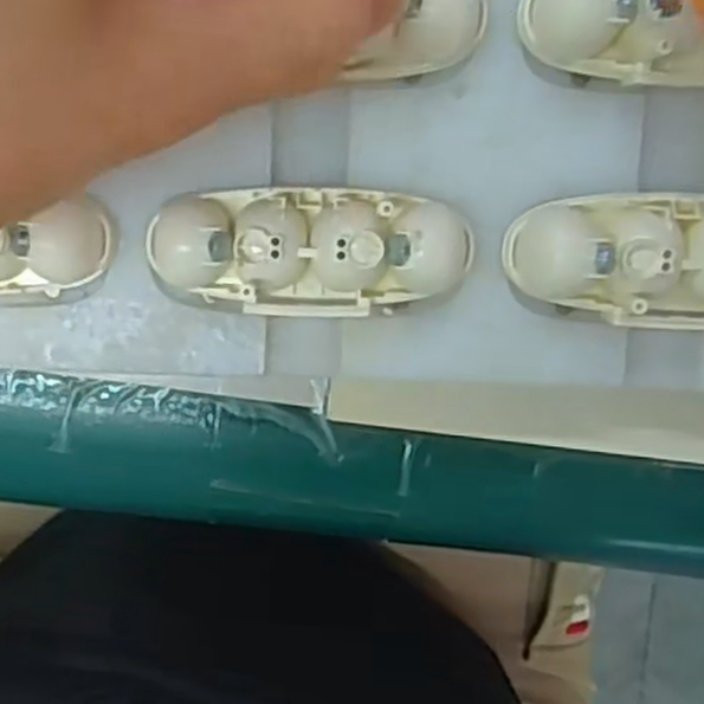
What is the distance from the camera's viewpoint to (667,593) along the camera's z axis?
1115 mm

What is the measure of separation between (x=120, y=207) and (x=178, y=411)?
5.2cm

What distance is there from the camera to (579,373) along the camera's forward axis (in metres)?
0.203

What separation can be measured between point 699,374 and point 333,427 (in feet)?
0.257

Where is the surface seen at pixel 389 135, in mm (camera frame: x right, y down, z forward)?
(7, -44, 194)

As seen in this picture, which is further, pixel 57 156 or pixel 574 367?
pixel 574 367

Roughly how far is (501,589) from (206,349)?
23.7 centimetres

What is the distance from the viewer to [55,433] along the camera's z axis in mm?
218

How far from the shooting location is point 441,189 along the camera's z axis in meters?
0.198

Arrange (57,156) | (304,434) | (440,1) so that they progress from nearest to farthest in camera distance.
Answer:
1. (57,156)
2. (440,1)
3. (304,434)

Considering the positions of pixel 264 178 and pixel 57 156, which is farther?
pixel 264 178

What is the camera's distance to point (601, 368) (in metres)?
0.203

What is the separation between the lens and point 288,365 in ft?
0.657

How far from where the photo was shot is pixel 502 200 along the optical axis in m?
0.199

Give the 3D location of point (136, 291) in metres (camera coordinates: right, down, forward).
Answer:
(-0.045, -0.013, 0.195)

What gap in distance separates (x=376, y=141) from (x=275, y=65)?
2.28 inches

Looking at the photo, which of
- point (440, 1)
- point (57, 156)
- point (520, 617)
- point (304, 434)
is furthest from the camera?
point (520, 617)

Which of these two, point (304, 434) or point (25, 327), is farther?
point (304, 434)

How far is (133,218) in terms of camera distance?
0.633 feet

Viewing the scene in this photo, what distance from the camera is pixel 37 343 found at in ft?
0.639

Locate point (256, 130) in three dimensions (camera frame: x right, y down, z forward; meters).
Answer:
(-0.020, -0.046, 0.195)

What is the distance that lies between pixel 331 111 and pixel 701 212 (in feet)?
0.245
